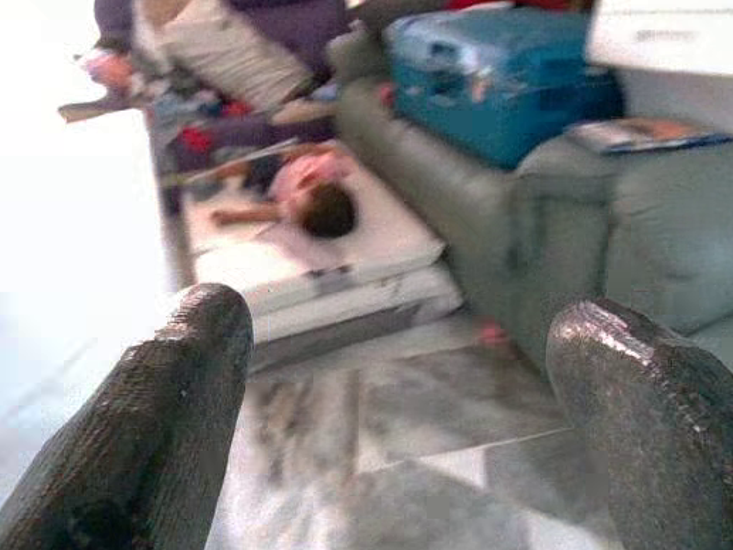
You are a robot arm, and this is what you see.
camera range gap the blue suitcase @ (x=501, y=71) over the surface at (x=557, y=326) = 100 centimetres
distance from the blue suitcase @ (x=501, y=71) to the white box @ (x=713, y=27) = 36 centimetres
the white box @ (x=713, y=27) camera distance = 84 centimetres
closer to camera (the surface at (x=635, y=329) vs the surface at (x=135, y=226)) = The surface at (x=635, y=329)
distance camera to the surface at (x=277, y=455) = 118 centimetres
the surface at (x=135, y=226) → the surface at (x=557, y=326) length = 41 centimetres
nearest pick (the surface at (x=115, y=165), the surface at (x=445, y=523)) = The surface at (x=115, y=165)
